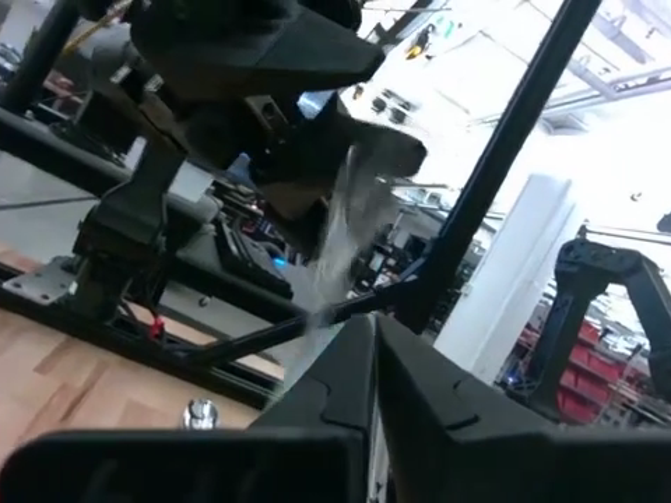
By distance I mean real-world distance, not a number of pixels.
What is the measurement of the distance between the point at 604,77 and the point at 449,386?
357.6 centimetres

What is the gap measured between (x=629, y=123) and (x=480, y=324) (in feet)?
6.180

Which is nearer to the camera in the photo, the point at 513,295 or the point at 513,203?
the point at 513,295

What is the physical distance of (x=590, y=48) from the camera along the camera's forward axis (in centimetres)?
292.1

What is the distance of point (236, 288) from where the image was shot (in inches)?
34.89

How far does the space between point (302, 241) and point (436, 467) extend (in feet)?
0.560

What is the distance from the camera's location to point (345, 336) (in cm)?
9.2

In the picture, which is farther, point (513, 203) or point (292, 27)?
point (513, 203)

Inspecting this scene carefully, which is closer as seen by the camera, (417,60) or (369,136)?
(369,136)

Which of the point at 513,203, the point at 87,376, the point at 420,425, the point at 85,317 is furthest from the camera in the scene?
the point at 513,203

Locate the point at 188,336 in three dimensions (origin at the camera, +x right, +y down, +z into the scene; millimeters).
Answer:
(-209, 120, 638)

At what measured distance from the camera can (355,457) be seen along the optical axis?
3.6 cm

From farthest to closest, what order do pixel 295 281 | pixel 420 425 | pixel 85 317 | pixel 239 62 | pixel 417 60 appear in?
pixel 417 60 → pixel 295 281 → pixel 85 317 → pixel 239 62 → pixel 420 425

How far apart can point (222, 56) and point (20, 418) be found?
343 mm

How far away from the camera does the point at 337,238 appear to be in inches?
5.97

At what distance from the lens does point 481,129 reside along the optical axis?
14.013 ft

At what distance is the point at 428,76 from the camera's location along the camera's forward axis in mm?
4193

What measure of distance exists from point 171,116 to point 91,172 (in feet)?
2.400

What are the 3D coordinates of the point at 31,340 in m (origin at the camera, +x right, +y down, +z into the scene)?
(-0.304, 0.089, 0.445)

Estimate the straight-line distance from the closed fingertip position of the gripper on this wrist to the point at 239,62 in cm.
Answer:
9.0

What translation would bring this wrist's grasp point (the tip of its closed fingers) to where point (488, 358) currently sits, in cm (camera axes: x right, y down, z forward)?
(119.6, 82.4, 345.1)

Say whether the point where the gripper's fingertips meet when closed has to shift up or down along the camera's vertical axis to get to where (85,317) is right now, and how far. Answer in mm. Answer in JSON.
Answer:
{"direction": "down", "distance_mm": 55}

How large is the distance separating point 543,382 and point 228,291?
1.871 ft

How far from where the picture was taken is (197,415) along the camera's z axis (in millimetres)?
441

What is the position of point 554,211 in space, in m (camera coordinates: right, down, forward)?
(1.699, -0.309, 3.517)

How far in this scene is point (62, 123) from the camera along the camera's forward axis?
89.2cm

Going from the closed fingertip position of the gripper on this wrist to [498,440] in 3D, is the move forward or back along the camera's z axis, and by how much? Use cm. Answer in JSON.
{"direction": "back", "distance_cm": 6.3}
